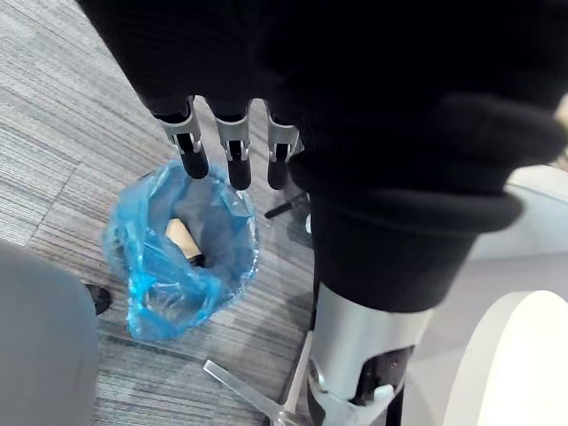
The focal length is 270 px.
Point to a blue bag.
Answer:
[152,267]

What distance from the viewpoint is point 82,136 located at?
572 mm

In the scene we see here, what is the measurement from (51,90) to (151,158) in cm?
22.4

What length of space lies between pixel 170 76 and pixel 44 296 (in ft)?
0.527

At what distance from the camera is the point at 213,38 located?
0.063 meters

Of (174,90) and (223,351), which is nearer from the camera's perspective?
(174,90)

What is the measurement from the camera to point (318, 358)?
86mm

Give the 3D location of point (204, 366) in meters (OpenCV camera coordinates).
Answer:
(-0.216, 0.364, 0.673)

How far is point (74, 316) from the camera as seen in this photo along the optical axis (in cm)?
17.3

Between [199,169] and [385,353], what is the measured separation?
5.48 inches

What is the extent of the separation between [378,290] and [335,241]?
1.6cm

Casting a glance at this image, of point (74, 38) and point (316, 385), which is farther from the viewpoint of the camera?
point (74, 38)

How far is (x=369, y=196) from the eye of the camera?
57mm

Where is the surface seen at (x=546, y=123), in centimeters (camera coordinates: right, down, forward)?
(5.2, -2.0, 5.4)

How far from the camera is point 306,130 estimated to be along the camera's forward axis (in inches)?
2.71

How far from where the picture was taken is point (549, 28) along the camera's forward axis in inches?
1.75

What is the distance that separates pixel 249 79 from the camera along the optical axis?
2.87 inches
